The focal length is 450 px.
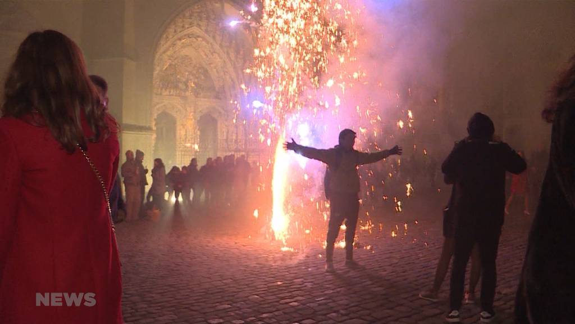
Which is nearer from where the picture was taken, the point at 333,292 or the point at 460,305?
the point at 460,305

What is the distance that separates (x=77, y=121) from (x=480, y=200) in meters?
2.90

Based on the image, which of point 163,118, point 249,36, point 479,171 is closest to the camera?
point 479,171

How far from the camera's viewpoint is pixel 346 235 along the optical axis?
5.59 metres

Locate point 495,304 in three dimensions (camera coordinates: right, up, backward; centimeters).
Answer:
(181, -124, -396)

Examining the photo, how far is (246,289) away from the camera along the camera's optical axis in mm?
4555

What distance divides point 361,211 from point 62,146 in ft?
33.8

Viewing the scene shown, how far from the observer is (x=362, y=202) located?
1282 cm

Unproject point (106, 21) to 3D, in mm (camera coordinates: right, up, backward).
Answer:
(-5682, 4413, -14242)

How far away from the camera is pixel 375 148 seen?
14.9m

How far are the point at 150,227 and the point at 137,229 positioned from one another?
317 mm

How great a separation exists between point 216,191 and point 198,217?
3168 mm

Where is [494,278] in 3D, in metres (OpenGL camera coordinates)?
(1.58, -0.89, -3.47)

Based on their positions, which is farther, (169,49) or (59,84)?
(169,49)

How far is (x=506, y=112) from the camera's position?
1426 cm

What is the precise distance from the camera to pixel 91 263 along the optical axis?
4.81 ft

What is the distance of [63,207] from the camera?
55.8 inches

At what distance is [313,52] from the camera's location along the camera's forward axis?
1417 cm

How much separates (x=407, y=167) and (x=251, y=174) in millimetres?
5431

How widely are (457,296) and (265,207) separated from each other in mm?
8071

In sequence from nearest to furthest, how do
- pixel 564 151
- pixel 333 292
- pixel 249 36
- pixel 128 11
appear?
pixel 564 151 < pixel 333 292 < pixel 128 11 < pixel 249 36

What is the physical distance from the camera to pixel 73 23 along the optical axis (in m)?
14.1
